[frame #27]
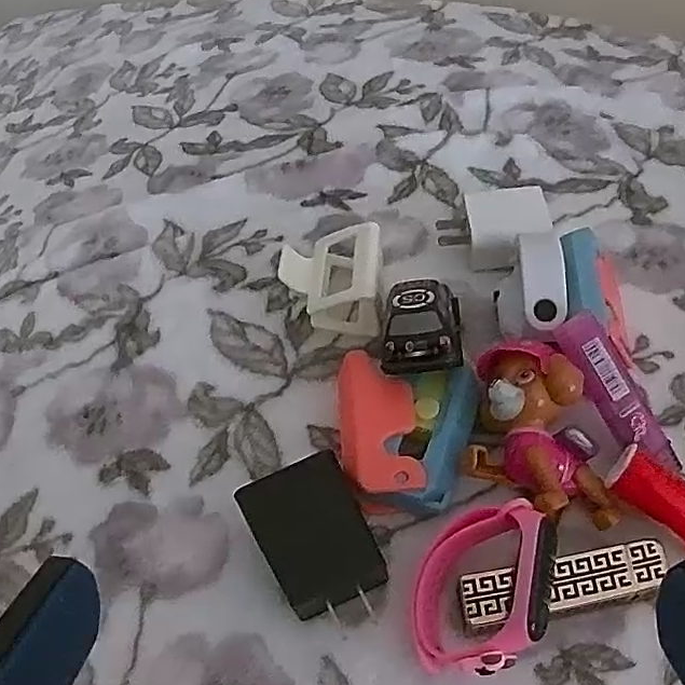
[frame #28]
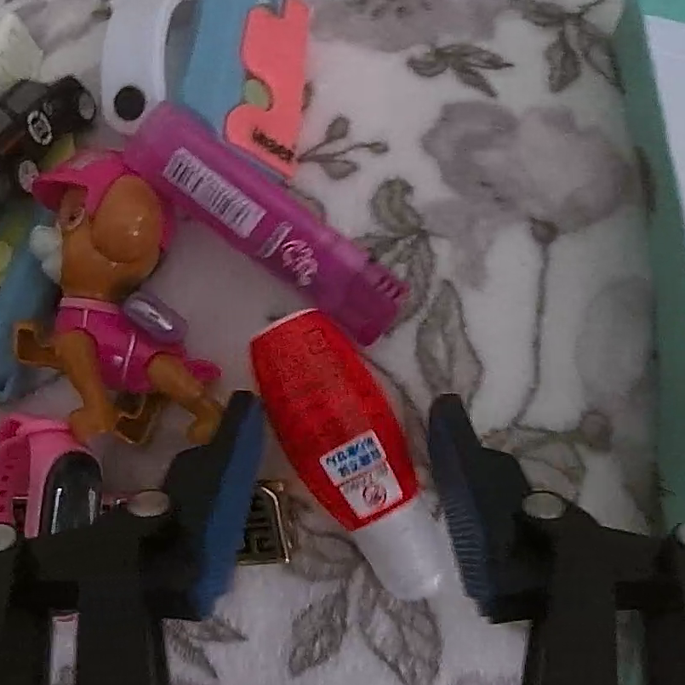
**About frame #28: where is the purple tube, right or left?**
Left.

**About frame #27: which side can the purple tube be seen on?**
Right.

